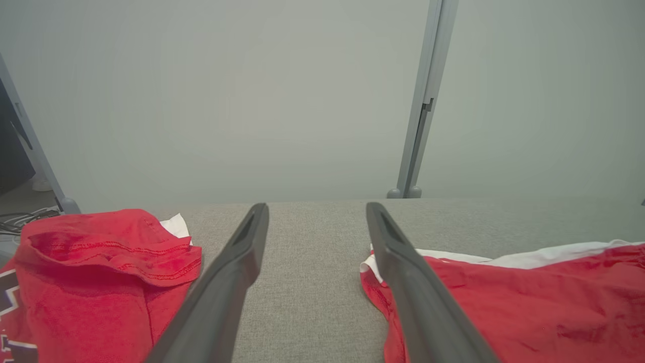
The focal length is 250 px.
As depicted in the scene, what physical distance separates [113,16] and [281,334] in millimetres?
691

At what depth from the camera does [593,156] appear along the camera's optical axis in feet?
2.494

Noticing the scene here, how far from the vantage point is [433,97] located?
0.648m

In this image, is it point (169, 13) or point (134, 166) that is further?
point (134, 166)

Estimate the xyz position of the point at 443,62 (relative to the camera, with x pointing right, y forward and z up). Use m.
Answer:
(0.303, 0.611, 0.329)

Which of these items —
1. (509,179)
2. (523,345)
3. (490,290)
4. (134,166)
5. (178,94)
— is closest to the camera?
(523,345)

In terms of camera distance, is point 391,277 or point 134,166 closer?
point 391,277

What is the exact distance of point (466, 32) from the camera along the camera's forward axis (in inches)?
22.84

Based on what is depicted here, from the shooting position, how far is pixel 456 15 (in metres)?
0.563

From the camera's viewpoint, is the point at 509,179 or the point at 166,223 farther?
the point at 509,179

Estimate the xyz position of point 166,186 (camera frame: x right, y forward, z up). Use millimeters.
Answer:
(-431, 672, 18)

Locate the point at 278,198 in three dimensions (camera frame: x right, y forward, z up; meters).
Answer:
(-0.129, 0.719, -0.017)

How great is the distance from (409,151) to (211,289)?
2.348 ft

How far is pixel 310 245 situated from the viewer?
0.319 metres

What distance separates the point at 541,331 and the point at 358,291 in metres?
0.151

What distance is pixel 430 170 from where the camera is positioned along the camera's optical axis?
748mm

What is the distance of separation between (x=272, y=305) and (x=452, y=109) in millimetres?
677

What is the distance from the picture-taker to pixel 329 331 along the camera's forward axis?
0.710 feet

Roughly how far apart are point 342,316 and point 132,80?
666 millimetres

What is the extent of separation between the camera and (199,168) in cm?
65.8

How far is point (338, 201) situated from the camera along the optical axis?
0.437 meters

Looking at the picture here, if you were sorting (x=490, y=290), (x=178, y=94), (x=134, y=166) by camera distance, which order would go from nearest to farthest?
(x=490, y=290) < (x=178, y=94) < (x=134, y=166)

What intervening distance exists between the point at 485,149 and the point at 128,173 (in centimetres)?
101.1
